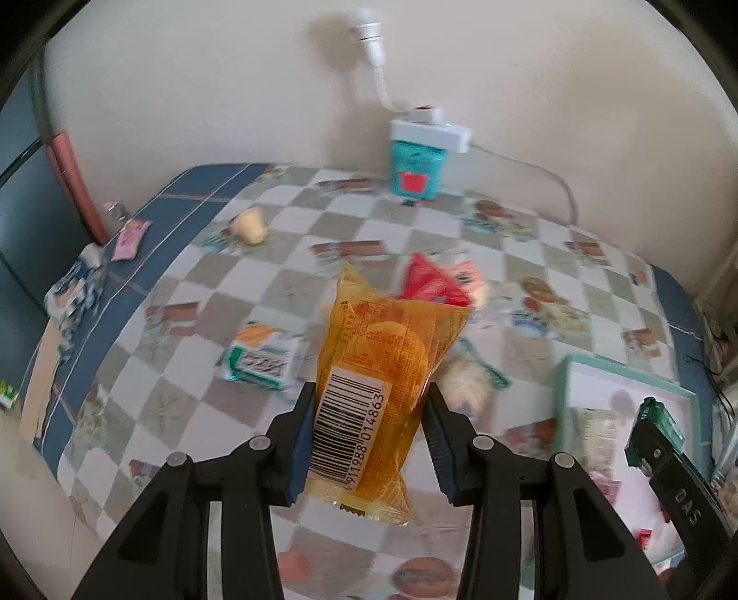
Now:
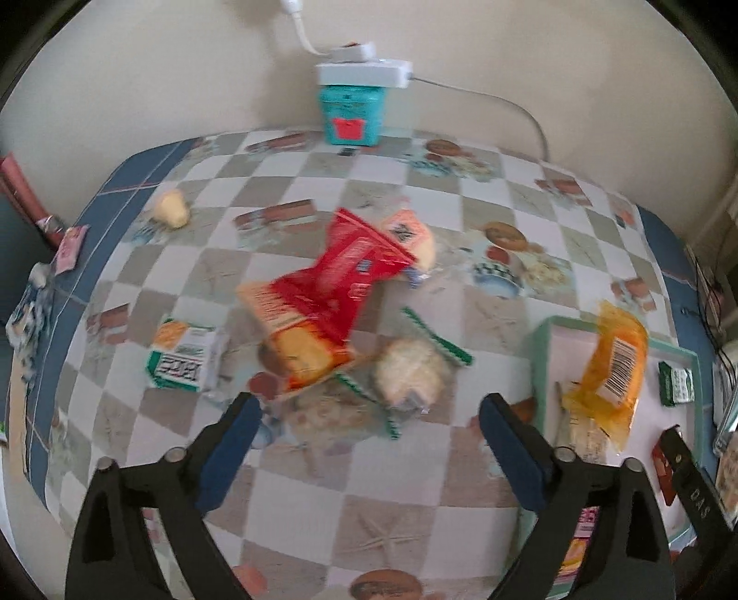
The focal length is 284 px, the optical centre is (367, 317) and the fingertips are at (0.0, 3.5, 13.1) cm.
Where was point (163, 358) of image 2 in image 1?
[246, 353]
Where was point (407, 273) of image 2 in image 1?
[467, 311]
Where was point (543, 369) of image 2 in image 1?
[563, 397]
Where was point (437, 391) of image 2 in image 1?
[483, 404]
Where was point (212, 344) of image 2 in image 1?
[296, 348]
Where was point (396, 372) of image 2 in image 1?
[455, 385]
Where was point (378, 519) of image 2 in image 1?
[427, 509]
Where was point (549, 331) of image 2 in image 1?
[569, 367]
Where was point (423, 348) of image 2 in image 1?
[475, 369]
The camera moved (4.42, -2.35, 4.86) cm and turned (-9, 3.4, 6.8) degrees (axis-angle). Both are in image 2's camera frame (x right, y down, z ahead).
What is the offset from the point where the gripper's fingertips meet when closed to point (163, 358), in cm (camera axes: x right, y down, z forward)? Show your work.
Match in image 1: (246, 353)
Lens distortion: too large to triangulate
Depth by eye ≈ 18.1 cm
Right of the camera ≈ -16.2 cm
Down from the camera ≈ 3.2 cm
Offset = (right, down, depth) − fingertips = (-16.2, 3.2, 18.1) − (0.0, 3.5, 13.1) = (-16.2, -0.3, 5.0) cm
Between the fingers? no
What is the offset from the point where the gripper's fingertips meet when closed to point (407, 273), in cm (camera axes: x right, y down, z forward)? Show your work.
Match in image 1: (467, 311)
Lens distortion: too large to triangulate
Depth by eye ≈ 20.4 cm
Right of the camera = (x − centre x) × depth ÷ focal length = (407 − 367) × 20.4 ÷ 284 = 2.9 cm
Down from the camera = (y − centre y) × depth ÷ focal length = (273 − 317) × 20.4 ÷ 284 = -3.2 cm
Offset = (right, down, depth) − fingertips = (2.9, -3.2, 20.4) − (0.0, 3.5, 13.1) = (2.9, -6.7, 7.3) cm
Between the fingers? no
